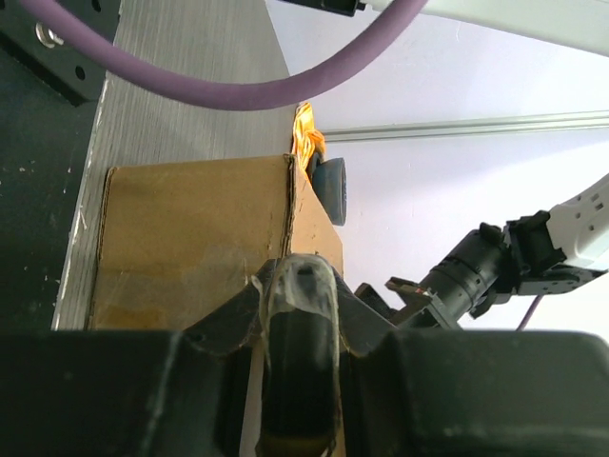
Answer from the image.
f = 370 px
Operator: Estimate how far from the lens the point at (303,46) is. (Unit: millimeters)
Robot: Looks like 681 millimeters.
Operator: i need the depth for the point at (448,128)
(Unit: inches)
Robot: Close to 36.1 inches.
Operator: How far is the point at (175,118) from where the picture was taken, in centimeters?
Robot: It's about 27.8 centimeters away.
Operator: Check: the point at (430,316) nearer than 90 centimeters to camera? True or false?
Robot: True
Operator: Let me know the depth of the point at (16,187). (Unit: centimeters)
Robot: Roughly 15.2 centimeters.
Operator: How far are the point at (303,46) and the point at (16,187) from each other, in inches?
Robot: ~24.7 inches
